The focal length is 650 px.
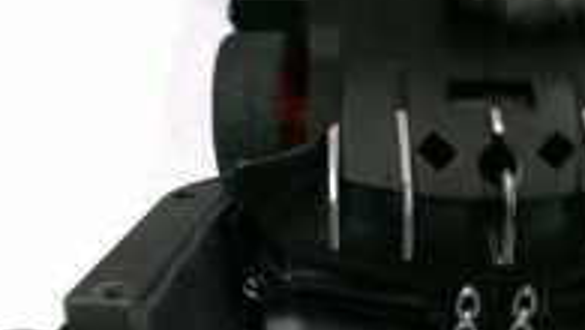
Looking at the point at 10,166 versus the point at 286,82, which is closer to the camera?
the point at 286,82

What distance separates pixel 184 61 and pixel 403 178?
7.8 cm

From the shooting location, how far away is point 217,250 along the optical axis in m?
0.078

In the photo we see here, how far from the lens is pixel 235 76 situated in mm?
78

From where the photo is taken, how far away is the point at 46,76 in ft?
0.448

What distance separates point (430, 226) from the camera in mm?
67

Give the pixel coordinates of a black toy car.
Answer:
(484, 130)

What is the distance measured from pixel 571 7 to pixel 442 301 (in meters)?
0.037

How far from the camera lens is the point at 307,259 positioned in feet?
0.238

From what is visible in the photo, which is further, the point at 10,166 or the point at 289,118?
the point at 10,166

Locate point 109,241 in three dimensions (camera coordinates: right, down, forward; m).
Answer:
(-0.031, 0.013, 0.118)

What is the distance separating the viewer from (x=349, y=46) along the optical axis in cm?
7.7

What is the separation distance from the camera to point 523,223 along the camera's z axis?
66 mm

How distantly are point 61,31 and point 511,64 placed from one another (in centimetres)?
10.0

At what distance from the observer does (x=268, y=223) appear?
7.2cm

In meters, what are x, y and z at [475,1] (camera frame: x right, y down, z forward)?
(0.022, -0.019, 0.075)

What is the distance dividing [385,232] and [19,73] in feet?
0.317
